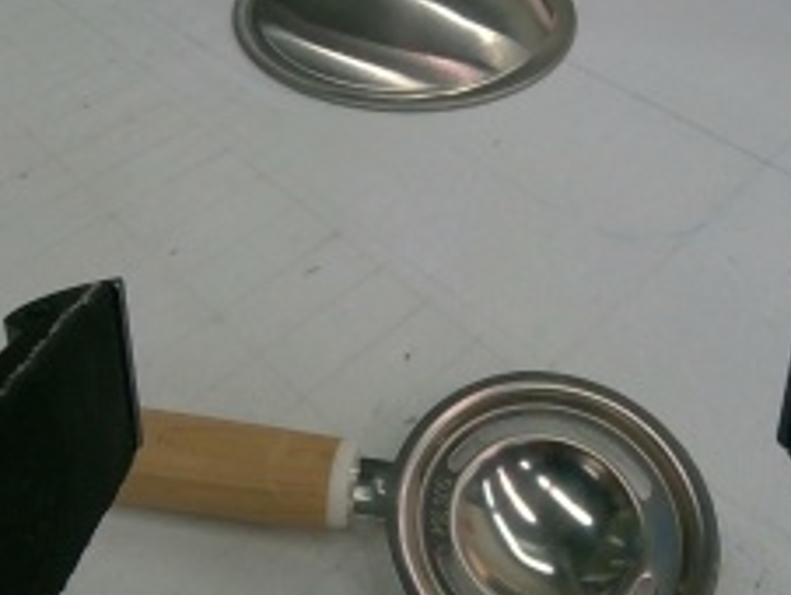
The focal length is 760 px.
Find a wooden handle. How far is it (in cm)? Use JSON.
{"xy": [215, 467], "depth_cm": 16.7}
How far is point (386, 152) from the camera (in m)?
0.27
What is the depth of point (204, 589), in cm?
16.7
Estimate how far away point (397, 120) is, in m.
0.28
